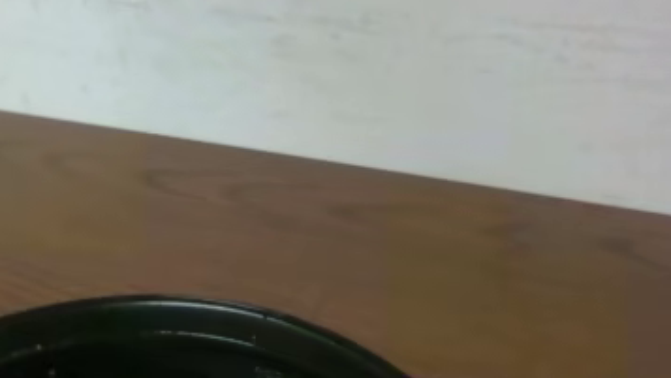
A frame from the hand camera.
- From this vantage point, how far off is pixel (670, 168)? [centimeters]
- 60 cm from the camera.
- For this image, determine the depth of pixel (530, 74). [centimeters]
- Roughly 58 cm.
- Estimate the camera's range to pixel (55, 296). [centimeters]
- Depth: 39 cm.
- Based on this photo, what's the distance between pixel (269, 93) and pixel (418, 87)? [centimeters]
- ~14 cm
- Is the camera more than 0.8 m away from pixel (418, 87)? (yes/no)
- No.
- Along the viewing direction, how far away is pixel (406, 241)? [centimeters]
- Its depth is about 50 cm.
